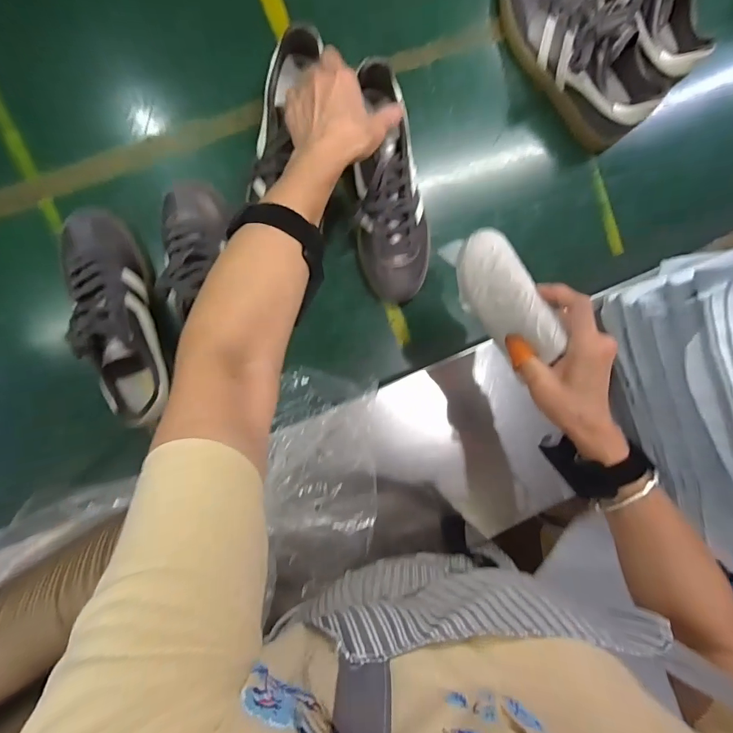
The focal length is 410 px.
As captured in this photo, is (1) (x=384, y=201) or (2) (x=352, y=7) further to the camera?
(2) (x=352, y=7)

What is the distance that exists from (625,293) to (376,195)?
1.115 ft

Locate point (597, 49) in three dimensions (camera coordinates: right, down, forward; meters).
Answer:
(0.272, -0.372, 0.477)

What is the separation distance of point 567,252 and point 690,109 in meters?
0.290

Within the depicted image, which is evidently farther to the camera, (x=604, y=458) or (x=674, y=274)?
(x=674, y=274)

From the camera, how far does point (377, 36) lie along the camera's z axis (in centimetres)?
52.9

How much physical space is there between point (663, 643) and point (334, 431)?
353 mm

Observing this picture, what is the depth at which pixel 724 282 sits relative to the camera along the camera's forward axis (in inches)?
15.74

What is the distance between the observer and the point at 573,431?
1.164 ft

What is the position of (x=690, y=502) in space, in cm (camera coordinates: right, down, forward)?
(45.4, 19.0, 56.8)

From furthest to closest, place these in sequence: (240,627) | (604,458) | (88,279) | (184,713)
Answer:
(88,279) > (604,458) > (240,627) > (184,713)

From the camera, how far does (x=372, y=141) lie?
14.67 inches

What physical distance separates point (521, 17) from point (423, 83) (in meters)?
0.148

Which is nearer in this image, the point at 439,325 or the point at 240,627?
the point at 240,627

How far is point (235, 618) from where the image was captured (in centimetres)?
17.3

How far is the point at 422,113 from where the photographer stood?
0.538 metres

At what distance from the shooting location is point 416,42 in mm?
532

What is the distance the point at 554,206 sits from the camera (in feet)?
1.835

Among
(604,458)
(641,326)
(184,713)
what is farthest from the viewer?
(641,326)

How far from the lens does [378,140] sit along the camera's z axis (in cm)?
37.8

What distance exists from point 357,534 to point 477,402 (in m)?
0.241

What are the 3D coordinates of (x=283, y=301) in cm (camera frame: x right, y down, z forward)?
(-6.1, -4.8, 29.9)

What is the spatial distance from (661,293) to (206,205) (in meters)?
0.549
